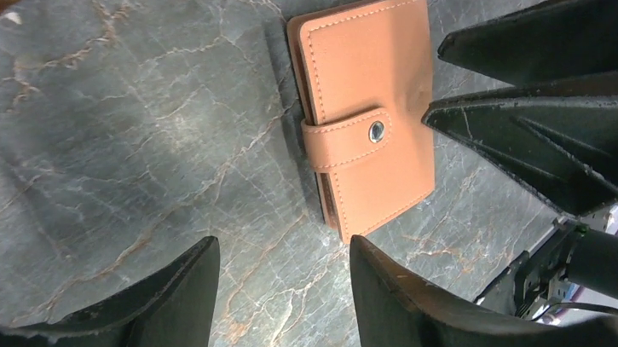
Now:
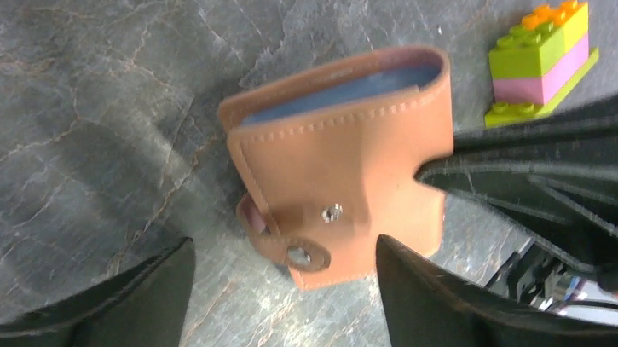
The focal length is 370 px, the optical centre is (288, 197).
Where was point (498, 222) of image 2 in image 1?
[516, 216]
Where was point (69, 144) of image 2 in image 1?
[210, 56]
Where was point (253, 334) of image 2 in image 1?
[311, 269]
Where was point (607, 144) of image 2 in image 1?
moved
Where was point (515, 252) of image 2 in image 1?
[525, 251]
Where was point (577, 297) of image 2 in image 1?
[576, 300]
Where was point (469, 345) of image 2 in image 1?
on the gripper
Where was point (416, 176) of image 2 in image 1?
moved
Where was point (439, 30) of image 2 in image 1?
hidden
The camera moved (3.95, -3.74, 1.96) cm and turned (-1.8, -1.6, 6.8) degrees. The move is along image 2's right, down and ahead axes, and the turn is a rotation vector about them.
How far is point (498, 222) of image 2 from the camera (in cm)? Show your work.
In image 1: (516, 216)
Lens distortion: small
Corrected for the turn = (516, 216) rotated by (1.8, 1.6, -6.8) degrees = (530, 176)
Parallax in y = 176 − 222 = -46 px
Pixels from centre = 176 − 197 = -21 px
Depth = (focal length × move down − pixels from centre × move ahead) / parallax = (370 × (-3.74) − (-21) × 1.96) / (-46) = (-1383.8 − (-41.16)) / (-46) = -1342.64 / (-46) = 29.2 cm
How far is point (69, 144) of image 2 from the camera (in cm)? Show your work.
In image 1: (210, 56)
Lens distortion: small
Corrected for the turn = (210, 56) rotated by (1.8, 1.6, -6.8) degrees = (203, 53)
Parallax in x = 203 − 69 = 134 px
Pixels from centre = 203 − 288 = -85 px
Depth = (focal length × move right − pixels from centre × move ahead) / parallax = (370 × 3.95 − (-85) × 1.96) / 134 = (1461.5 − (-166.6)) / 134 = 1628.1 / 134 = 12.1 cm
